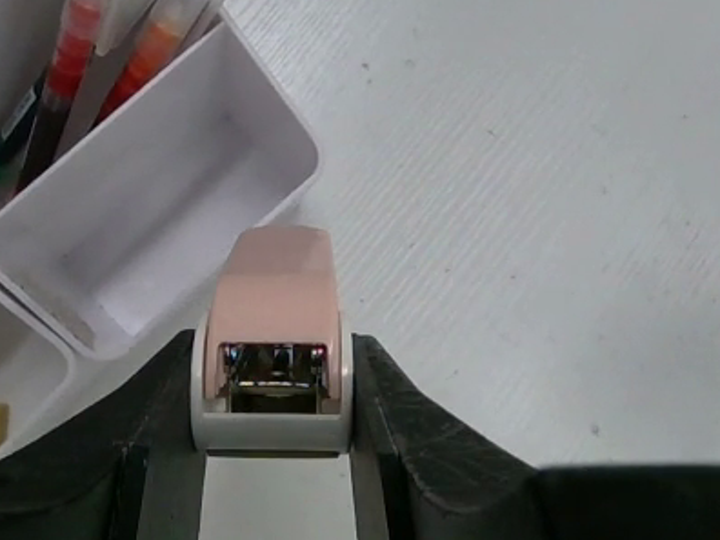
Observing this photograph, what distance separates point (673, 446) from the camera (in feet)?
1.01

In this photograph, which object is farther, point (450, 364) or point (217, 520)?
point (450, 364)

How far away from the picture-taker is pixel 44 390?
0.857ft

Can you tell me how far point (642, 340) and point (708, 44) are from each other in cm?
13.3

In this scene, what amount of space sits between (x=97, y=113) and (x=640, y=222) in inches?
8.78

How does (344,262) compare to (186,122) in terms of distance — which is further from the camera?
(344,262)

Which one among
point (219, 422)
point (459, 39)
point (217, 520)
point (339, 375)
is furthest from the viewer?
point (459, 39)

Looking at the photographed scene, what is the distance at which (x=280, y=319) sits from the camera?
119mm

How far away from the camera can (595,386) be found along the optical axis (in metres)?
0.30

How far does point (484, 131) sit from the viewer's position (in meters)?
0.30

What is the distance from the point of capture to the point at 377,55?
295 millimetres

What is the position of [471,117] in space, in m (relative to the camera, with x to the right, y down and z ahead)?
(0.046, -0.064, 0.300)

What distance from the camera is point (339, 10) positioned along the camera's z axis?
29.3 centimetres

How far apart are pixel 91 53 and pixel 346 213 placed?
0.12 m

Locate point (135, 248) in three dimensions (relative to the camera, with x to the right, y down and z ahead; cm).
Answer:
(-8.8, -0.9, 27.2)

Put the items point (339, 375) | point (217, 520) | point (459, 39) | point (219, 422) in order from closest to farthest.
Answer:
point (217, 520) → point (219, 422) → point (339, 375) → point (459, 39)

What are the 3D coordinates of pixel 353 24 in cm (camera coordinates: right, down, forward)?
(-0.3, -10.1, 29.4)

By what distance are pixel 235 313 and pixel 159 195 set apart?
6.51 inches

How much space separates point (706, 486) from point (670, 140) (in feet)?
1.01

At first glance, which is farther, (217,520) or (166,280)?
(166,280)

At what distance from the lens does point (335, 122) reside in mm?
290

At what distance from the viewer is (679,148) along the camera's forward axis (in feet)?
1.03

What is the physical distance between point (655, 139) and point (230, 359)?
256 mm
